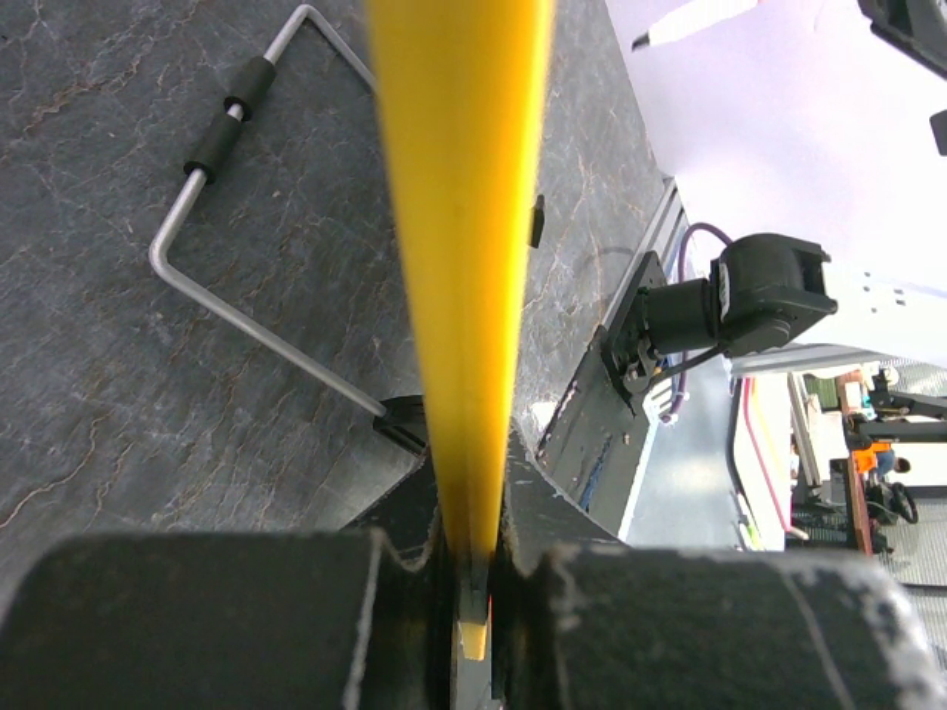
### distance from fingertips to the yellow strip at (459, 65), in cm?
about 12 cm

